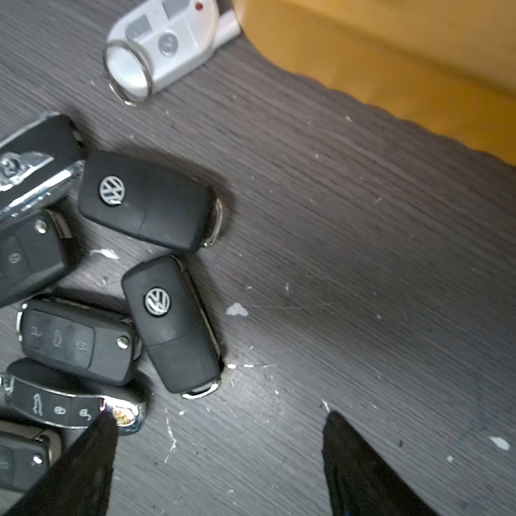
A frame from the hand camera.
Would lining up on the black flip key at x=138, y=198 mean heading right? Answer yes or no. No
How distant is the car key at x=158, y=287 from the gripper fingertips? Around 0.062 m
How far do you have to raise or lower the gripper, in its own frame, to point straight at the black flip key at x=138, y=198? Up: 0.053 m
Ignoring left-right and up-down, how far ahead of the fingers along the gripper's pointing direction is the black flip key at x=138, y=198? Around 0.063 m
